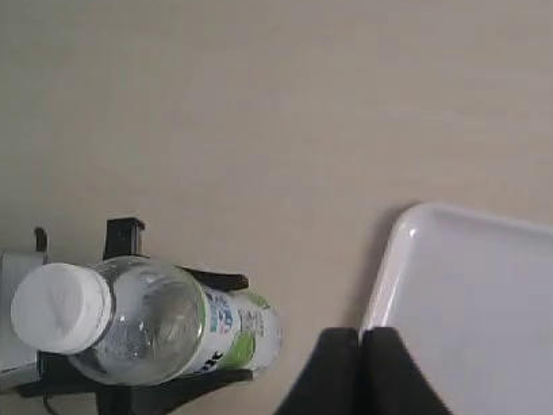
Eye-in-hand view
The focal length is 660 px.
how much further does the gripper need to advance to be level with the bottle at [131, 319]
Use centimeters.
Estimated 17.9 cm.
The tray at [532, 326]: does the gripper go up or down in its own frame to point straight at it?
Shift down.
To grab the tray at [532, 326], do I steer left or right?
Right.
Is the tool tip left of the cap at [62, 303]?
no
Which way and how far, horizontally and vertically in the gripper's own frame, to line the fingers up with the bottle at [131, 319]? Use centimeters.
You'd move 10.5 cm left and 9.5 cm down.
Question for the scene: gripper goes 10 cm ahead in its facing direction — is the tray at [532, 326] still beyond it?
yes
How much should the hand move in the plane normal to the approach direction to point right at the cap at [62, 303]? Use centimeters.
Go 12.5 cm left and 7.2 cm down.
